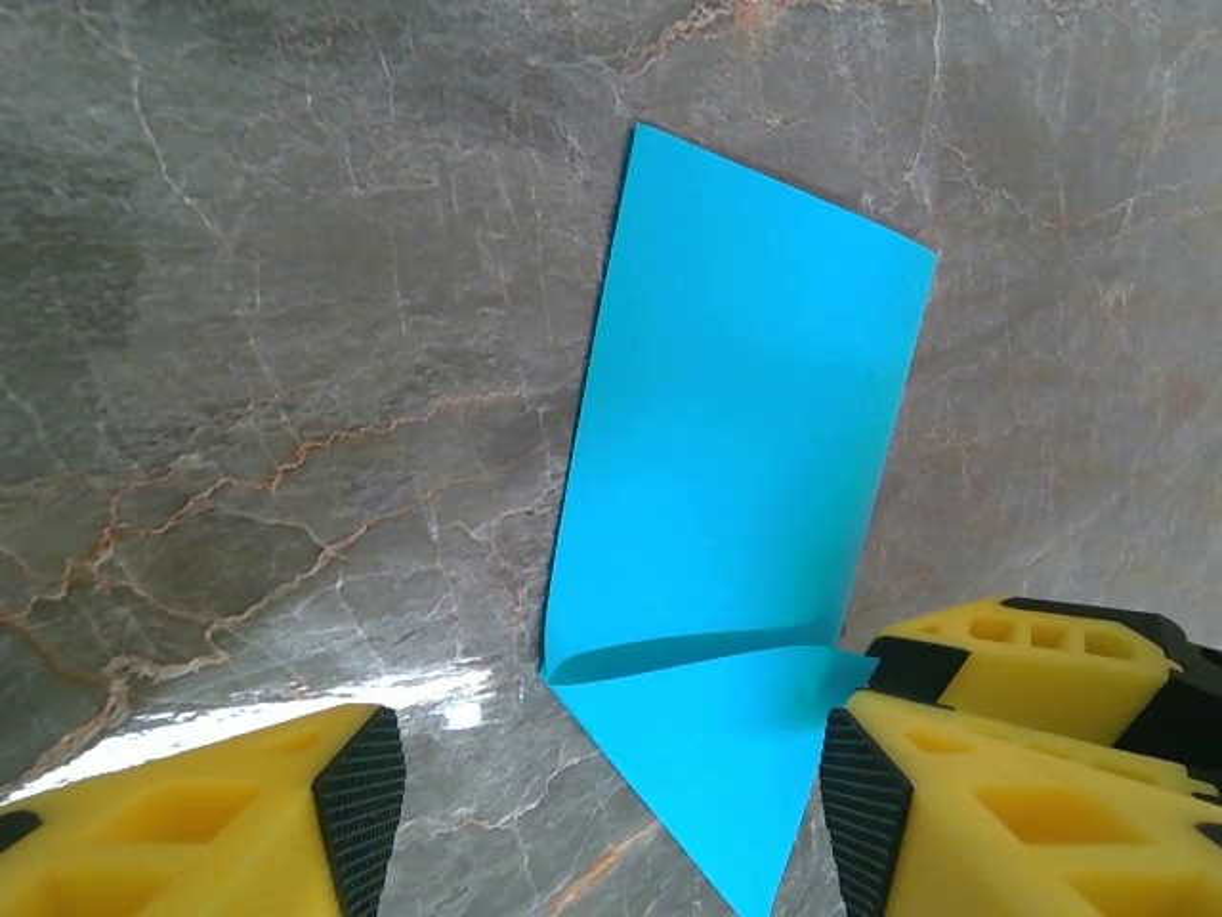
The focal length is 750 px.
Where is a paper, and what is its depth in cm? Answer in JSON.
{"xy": [760, 310], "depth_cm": 15.6}
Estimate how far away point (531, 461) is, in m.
0.13
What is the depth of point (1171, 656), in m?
0.17
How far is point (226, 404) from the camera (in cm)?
9.8
